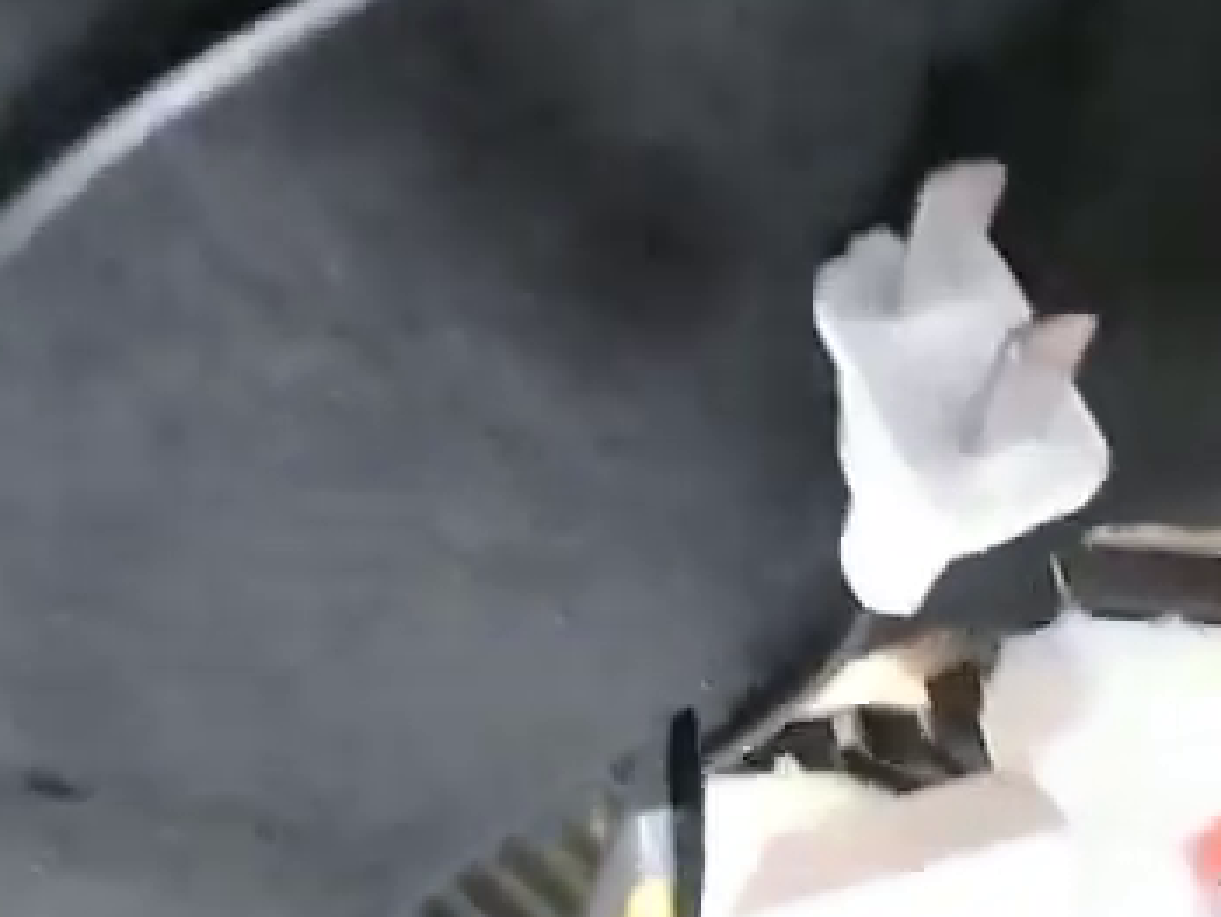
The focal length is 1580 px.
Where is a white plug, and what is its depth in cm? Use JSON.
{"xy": [971, 441], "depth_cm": 11.6}
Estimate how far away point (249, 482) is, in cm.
13.0
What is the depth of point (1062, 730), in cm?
19.8
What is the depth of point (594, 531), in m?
0.15
